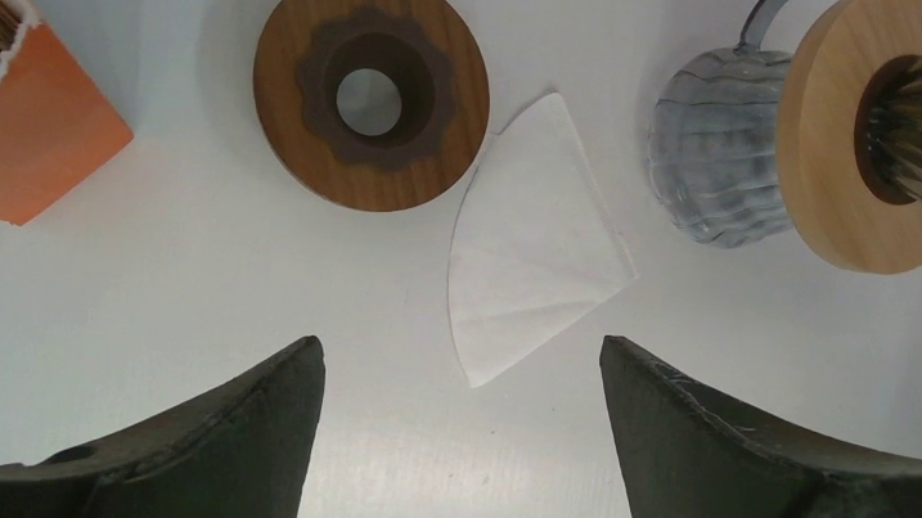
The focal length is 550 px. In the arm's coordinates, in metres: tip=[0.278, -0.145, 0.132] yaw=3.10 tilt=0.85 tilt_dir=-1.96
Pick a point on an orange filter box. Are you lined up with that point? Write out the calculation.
Orange filter box: pixel (35, 134)
Where the gripper would land if lowered straight down: (371, 298)
Error right in the image ≈ -0.103 m
Error up in the image ≈ 0.057 m
Image right, in the arm's axes = (cos(yaw), sin(yaw)) = (cos(3.10), sin(3.10)) = (-0.999, 0.042)
Image up, in the arm's axes = (-sin(yaw), cos(yaw)) = (-0.042, -0.999)
Move = error right × image right + error up × image up = -0.103 × (-0.999, 0.042) + 0.057 × (-0.042, -0.999) = (0.101, -0.061) m
Goal = tip + move = (0.278, -0.145) + (0.101, -0.061) = (0.379, -0.206) m
Distance to move = √(0.101² + (-0.061)²) = 0.118 m
Lined up (within 0.02 m)? 0.118 ≥ 0.02, so no
